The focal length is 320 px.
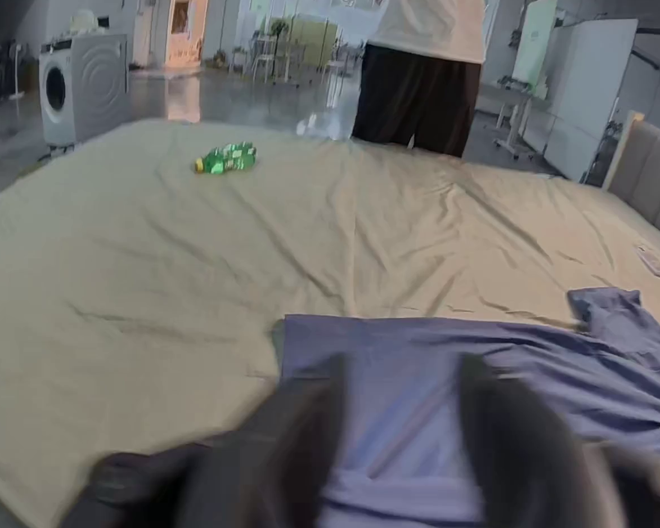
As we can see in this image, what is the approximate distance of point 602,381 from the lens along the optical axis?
0.304 meters

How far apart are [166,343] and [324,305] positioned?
206mm

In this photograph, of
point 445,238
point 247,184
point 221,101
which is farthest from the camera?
point 221,101

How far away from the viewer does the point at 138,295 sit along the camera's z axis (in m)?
0.403

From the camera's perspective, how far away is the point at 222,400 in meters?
0.307

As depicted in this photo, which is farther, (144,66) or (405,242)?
(144,66)

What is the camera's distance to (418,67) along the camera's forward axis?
0.789 m

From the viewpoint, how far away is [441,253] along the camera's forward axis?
21.45 inches

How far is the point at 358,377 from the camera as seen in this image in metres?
0.331

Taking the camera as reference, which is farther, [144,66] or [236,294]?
[144,66]

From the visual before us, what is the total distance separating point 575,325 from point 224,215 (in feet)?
2.087

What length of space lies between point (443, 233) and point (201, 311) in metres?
0.452

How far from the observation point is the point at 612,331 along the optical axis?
0.374m

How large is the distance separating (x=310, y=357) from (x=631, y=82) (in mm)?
8611

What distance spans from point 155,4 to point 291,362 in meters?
8.244

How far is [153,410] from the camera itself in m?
0.286

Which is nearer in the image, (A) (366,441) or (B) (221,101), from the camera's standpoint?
(A) (366,441)

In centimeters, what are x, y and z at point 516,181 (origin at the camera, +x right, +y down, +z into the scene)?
(61.7, -26.8, 91.8)

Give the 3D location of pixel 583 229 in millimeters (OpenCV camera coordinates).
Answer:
(677, -74, 676)

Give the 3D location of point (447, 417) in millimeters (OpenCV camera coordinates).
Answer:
(109, 160, 290)

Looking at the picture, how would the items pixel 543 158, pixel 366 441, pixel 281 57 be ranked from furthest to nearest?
pixel 281 57, pixel 543 158, pixel 366 441

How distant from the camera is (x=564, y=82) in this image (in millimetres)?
2531

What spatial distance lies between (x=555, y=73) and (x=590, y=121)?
1215 mm
